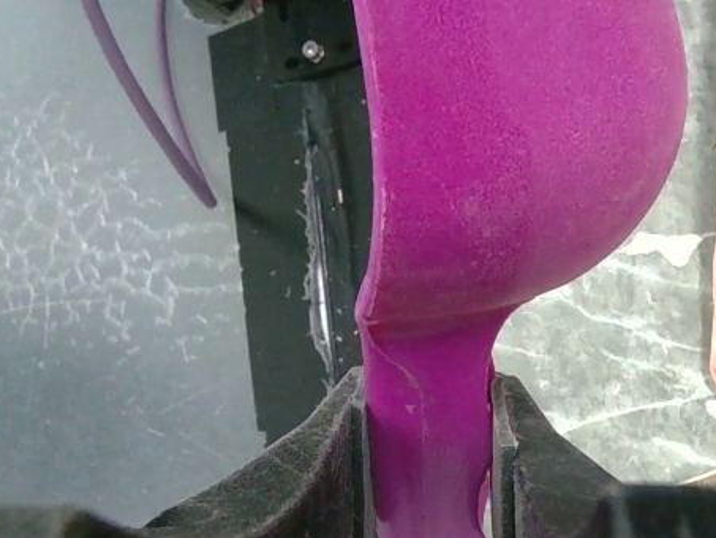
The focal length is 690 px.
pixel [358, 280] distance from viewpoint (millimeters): 403
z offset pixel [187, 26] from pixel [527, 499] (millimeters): 403
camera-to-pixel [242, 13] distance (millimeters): 456
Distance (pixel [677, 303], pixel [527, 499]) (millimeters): 282
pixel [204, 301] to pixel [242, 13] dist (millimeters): 183
